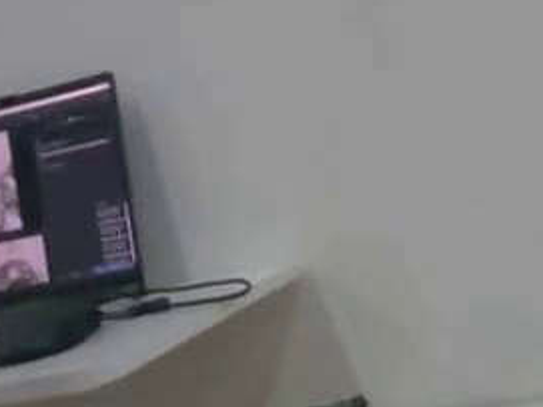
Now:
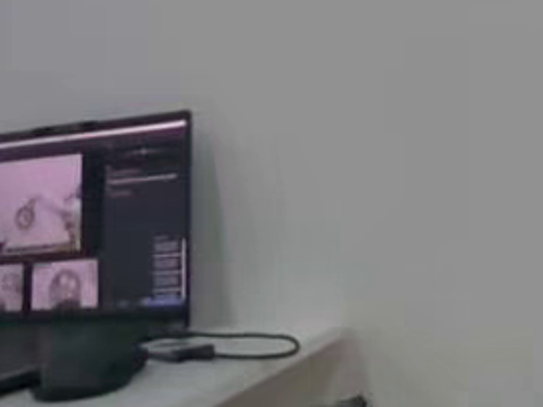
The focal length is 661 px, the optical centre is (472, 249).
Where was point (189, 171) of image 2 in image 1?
[120, 134]
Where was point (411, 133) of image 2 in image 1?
[337, 67]
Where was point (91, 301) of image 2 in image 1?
[42, 277]
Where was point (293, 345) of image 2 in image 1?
[245, 286]
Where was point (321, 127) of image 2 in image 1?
[247, 72]
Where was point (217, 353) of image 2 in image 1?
[171, 304]
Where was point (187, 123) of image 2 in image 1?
[110, 85]
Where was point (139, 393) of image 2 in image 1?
[95, 347]
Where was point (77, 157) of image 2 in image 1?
[2, 135]
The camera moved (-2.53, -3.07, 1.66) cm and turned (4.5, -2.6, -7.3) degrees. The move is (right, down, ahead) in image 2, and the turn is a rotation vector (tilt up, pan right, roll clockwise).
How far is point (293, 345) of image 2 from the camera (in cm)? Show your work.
Match in image 1: (245, 286)
Lens distortion: small
Without the rotation = (245, 286) rotated by (-4.5, 2.6, 7.3) degrees = (271, 310)
Parallax in y = 310 - 345 = -35 px
Pixels from centre = 310 - 249 = 61 px
Depth = (focal length × move down - pixels from centre × move ahead) / parallax = (661 × (-3.07) - 61 × 1.66) / (-35) = (-2029.27 - 101.26) / (-35) = -2130.53 / (-35) = 60.9 cm
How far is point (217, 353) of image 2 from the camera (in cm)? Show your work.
Match in image 1: (171, 304)
Lens distortion: small
Without the rotation = (171, 304) rotated by (-4.5, 2.6, 7.3) degrees = (197, 318)
Parallax in y = 318 - 353 = -35 px
Pixels from centre = 318 - 249 = 69 px
Depth = (focal length × move down - pixels from centre × move ahead) / parallax = (661 × (-3.07) - 69 × 1.66) / (-35) = (-2029.27 - 114.54) / (-35) = -2143.81 / (-35) = 61.3 cm
